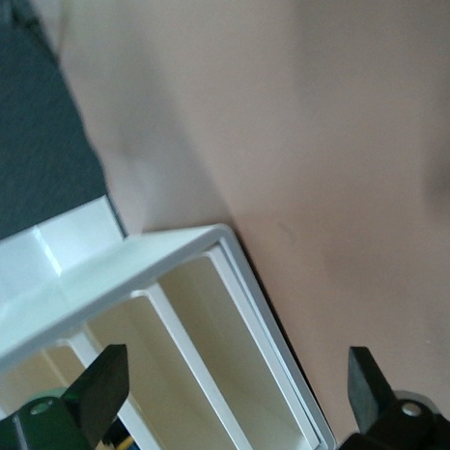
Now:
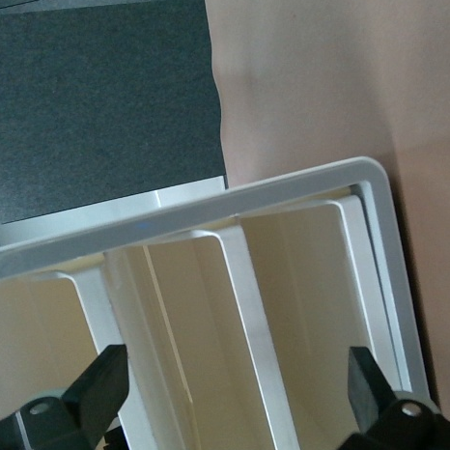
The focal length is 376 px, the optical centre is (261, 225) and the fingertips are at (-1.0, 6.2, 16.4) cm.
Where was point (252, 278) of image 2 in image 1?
[174, 316]
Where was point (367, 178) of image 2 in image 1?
[222, 235]
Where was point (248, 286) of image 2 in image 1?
[174, 322]
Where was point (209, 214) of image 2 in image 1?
[138, 282]
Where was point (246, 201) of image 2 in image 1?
[158, 267]
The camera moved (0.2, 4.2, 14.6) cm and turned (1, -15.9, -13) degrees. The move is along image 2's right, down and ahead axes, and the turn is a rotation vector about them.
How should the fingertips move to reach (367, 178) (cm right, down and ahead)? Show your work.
Match in image 1: (222, 235)
Lens distortion: small
Corrected for the turn = (222, 235) rotated by (-1, 15.9, 13) degrees = (324, 244)
Parallax in y = 244 - 178 = 66 px
Pixels from centre = 244 - 225 = 19 px
Depth = (focal length * move down - pixels from centre * move ahead) / parallax = (376 * 4.2 - 19 * 14.6) / 66 = (1579.2 - 277.4) / 66 = 1301.8 / 66 = 19.7 cm
Right of the camera = (x - centre x) * depth / focal length = (367 - 261) * 19.7 / 376 = 5.6 cm
Down from the camera = (y - centre y) * depth / focal length = (178 - 225) * 19.7 / 376 = -2.5 cm
From the fingertips = (right, down, depth) - fingertips = (5.6, -2.5, 19.7) - (-1.0, 6.2, 16.4) = (6.6, -8.7, 3.3) cm
Between the fingers? no
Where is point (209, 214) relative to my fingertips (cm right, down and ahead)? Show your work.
Match in image 1: (138, 282)
Lens distortion: small
Corrected for the turn = (138, 282) rotated by (-1, 15.9, 13) degrees = (236, 269)
Parallax in y = 269 - 214 = 55 px
Pixels from centre = 269 - 225 = 44 px
Depth = (focal length * move down - pixels from centre * move ahead) / parallax = (376 * 4.2 - 44 * 14.6) / 55 = (1579.2 - 642.4) / 55 = 936.8 / 55 = 17.0 cm
Right of the camera = (x - centre x) * depth / focal length = (209 - 261) * 17.0 / 376 = -2.4 cm
Down from the camera = (y - centre y) * depth / focal length = (214 - 225) * 17.0 / 376 = -0.5 cm
From the fingertips = (right, down, depth) - fingertips = (-2.4, -0.5, 17.0) - (-1.0, 6.2, 16.4) = (-1.4, -6.7, 0.6) cm
Between the fingers? no
